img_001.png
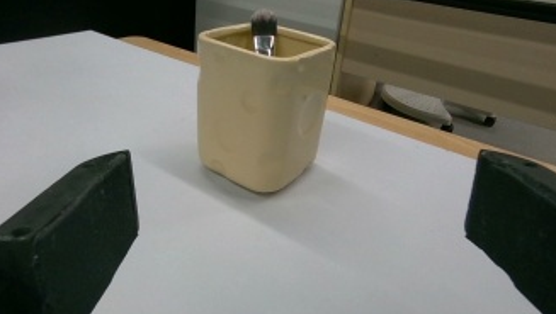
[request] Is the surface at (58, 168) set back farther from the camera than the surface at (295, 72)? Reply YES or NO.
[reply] YES
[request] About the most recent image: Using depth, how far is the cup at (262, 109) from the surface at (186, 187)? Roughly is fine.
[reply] 92 mm
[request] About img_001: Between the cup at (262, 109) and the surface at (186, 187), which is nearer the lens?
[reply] The cup at (262, 109)
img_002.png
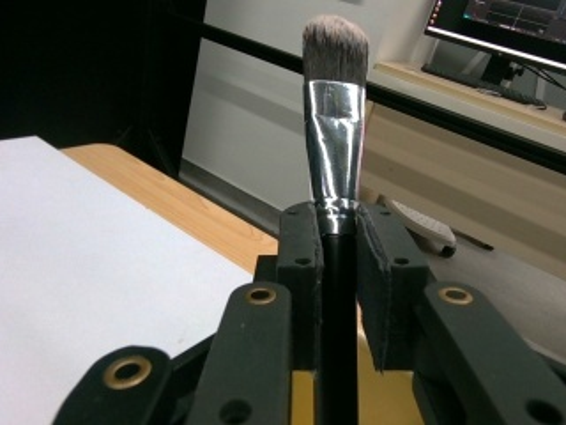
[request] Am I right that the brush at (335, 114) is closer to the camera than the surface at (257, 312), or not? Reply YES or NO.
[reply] NO
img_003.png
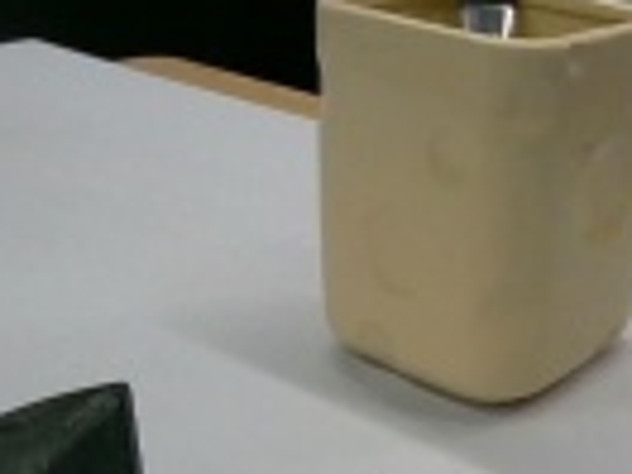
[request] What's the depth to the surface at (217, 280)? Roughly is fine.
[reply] 397 mm
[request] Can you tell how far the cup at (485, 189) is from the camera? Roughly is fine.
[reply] 270 mm
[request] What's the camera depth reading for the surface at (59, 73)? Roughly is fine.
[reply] 674 mm
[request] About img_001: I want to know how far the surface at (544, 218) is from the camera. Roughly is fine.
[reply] 64 mm
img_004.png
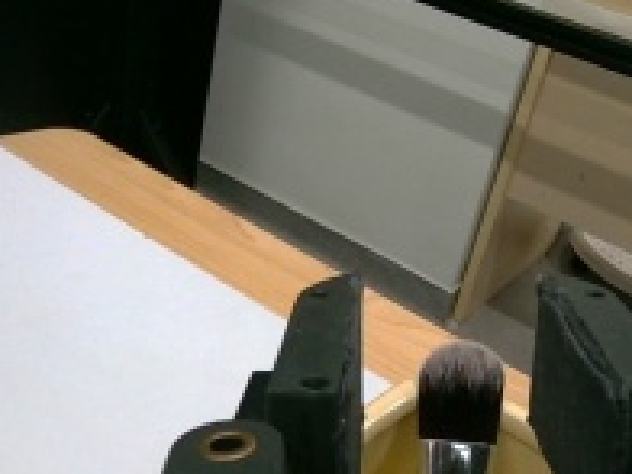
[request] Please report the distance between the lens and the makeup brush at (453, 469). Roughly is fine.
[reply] 159 mm
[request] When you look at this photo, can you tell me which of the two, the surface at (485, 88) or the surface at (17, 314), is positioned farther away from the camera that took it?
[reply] The surface at (485, 88)
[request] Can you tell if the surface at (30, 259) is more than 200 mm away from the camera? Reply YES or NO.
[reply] YES
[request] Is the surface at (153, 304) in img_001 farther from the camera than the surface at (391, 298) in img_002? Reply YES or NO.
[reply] YES
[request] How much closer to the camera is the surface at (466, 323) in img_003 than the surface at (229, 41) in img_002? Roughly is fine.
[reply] 888 mm
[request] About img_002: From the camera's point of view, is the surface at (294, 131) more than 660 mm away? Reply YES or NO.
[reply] YES
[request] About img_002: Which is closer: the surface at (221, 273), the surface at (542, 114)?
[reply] The surface at (221, 273)
